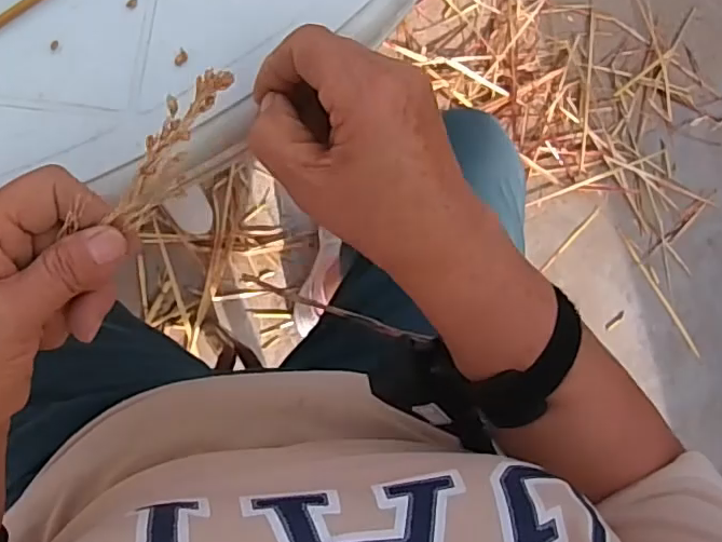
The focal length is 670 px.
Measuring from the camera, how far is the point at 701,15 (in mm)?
1323

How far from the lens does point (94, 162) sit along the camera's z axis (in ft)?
0.904

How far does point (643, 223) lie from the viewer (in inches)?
47.16

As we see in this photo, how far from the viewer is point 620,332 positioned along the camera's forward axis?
3.844ft

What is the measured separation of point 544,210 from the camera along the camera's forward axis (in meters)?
1.137

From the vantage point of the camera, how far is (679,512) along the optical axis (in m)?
0.284

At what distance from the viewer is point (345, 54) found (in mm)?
246

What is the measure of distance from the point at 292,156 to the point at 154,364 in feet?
0.867

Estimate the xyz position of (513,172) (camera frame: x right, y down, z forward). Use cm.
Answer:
(13.8, -8.4, 57.9)

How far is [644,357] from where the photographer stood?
118.4cm

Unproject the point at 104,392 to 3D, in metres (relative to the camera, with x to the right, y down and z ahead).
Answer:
(-0.168, 0.084, 0.416)

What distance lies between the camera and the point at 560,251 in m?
1.152

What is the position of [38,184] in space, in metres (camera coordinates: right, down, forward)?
(-0.118, -0.031, 0.223)

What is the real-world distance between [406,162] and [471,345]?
0.093 m
